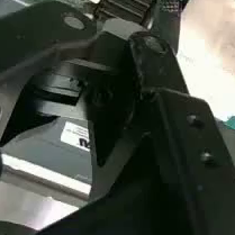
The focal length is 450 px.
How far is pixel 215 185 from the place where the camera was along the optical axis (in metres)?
0.073

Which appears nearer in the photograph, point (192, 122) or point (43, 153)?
point (192, 122)

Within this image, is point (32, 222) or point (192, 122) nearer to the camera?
point (192, 122)

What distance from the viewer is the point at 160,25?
0.129 metres

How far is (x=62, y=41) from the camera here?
9.7 cm

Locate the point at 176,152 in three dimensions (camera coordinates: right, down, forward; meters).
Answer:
(0.010, 0.006, 0.077)

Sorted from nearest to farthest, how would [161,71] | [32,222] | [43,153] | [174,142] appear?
[174,142]
[161,71]
[43,153]
[32,222]

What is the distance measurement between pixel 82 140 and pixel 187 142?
194 mm

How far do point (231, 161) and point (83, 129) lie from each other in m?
0.200

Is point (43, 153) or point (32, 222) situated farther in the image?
point (32, 222)

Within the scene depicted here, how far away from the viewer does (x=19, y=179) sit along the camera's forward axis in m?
0.240

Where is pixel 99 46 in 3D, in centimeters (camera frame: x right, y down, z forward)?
(-0.4, -1.7, 11.1)

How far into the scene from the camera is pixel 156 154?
8.2 centimetres

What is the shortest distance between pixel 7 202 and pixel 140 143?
345 millimetres

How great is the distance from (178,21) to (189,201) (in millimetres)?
76

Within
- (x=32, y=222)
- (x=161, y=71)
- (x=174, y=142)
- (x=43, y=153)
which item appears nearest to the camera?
(x=174, y=142)

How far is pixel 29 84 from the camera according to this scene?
0.105 m

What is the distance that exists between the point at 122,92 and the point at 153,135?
0.076 feet

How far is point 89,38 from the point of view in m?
0.102

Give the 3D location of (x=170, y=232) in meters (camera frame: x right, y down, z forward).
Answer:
(0.008, 0.018, 0.072)

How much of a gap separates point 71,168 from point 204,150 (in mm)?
173

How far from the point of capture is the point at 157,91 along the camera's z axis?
0.091 m

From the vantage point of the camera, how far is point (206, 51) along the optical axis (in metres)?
0.138
